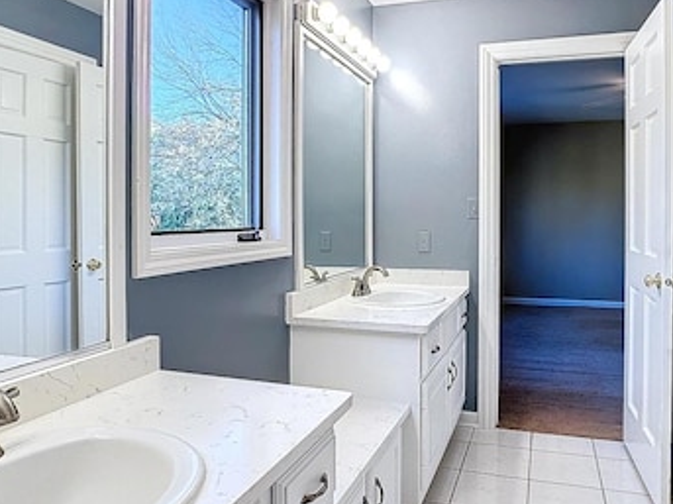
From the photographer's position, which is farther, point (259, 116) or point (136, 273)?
point (259, 116)

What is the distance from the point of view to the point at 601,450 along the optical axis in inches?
99.7

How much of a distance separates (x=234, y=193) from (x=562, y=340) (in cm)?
382

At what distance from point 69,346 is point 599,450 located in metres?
2.41

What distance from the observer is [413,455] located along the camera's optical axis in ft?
6.38

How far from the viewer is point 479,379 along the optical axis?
111 inches

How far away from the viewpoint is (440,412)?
220 cm

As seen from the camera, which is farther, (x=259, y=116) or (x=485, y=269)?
(x=485, y=269)

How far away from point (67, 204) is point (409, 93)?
2.09 m

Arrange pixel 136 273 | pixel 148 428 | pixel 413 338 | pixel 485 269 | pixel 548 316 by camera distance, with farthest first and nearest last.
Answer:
pixel 548 316 > pixel 485 269 > pixel 413 338 > pixel 136 273 > pixel 148 428

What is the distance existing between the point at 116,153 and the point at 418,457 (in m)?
1.44

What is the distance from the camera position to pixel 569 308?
20.1 feet

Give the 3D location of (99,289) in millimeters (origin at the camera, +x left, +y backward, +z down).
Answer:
(535, -1289, 77)

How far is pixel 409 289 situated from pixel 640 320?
113 centimetres

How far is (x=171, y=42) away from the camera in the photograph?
5.04ft

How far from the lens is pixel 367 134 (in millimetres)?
2854

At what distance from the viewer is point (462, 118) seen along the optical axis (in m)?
2.74

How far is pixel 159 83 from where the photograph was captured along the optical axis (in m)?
1.48

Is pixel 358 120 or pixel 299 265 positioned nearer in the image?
pixel 299 265

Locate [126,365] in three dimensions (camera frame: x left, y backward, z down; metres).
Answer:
(0.48, -1.32, 0.26)

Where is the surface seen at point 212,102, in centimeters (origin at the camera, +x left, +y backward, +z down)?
(39, -174, -50)

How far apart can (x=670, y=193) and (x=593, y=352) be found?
9.11 ft

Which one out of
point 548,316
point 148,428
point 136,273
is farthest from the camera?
point 548,316
